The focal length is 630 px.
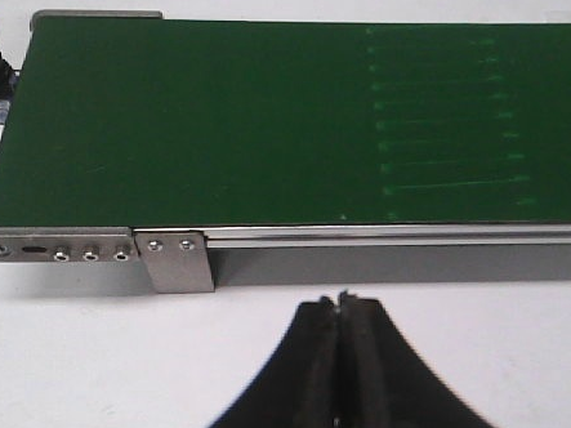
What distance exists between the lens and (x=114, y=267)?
0.387m

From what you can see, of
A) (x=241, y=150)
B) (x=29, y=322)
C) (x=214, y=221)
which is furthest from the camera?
(x=29, y=322)

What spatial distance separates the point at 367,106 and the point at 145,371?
0.193m

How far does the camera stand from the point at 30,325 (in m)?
0.370

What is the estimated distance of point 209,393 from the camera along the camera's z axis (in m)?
0.349

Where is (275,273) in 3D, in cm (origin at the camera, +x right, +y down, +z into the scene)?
(-0.6, 3.6, 38.7)

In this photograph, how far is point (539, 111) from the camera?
35.8 centimetres

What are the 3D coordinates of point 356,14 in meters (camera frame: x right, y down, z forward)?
(0.057, -0.159, 0.499)

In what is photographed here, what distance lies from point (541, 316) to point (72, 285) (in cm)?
27.7

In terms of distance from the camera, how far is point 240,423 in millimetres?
78

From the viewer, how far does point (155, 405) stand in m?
0.346

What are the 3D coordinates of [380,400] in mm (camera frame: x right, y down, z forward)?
(12, 24, 82)

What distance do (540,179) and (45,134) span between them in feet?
0.880

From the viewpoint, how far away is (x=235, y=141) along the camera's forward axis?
35.0cm

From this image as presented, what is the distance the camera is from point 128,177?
0.338 metres

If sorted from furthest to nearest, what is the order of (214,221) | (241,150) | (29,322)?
(29,322)
(241,150)
(214,221)

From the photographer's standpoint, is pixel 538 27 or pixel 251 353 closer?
pixel 251 353

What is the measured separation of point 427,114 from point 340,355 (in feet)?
0.893

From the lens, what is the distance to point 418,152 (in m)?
0.344

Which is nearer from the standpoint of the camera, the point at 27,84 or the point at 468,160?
the point at 468,160

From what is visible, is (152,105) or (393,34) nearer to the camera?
(152,105)

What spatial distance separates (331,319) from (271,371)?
2.2 cm

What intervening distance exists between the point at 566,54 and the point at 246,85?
0.651 feet
